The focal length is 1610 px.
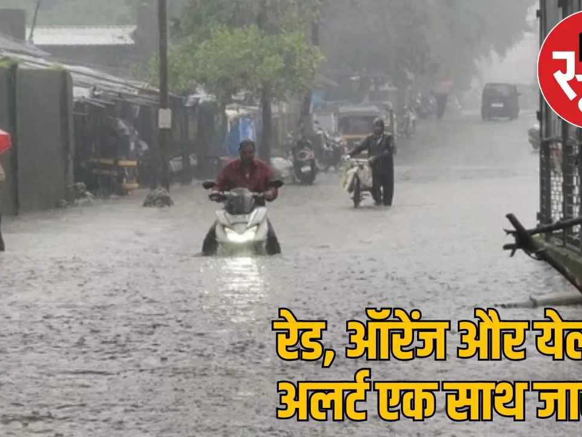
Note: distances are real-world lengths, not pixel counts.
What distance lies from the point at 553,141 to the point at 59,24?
60699 millimetres

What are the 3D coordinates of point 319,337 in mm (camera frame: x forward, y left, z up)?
(11518, -202, -848)

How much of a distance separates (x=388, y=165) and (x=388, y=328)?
18.8 m

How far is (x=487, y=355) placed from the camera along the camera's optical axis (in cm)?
1055

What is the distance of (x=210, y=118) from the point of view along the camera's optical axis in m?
46.3

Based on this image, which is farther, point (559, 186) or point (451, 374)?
point (559, 186)

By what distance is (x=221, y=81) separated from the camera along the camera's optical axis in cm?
4361

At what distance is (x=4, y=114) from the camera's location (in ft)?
96.2

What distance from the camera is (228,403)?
8.90 m

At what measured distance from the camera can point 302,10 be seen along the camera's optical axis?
157 feet

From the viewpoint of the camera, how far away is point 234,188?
18682 millimetres

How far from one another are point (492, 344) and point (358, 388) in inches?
88.0

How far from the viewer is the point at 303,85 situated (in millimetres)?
45662

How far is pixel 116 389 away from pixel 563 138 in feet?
30.2

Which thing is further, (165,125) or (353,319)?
(165,125)

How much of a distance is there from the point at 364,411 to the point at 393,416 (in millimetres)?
201

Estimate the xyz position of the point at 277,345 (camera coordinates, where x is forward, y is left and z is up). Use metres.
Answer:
(11.09, 0.09, -0.88)

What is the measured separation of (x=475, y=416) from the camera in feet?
27.9

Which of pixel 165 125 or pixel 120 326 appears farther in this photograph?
pixel 165 125

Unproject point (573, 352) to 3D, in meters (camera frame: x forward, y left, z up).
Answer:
(10.52, -1.85, -0.88)

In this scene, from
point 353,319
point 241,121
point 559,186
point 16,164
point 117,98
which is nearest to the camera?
point 353,319

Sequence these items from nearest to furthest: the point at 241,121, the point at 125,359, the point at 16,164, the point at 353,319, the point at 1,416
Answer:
the point at 1,416 → the point at 125,359 → the point at 353,319 → the point at 16,164 → the point at 241,121

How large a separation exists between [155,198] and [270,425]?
2436 cm
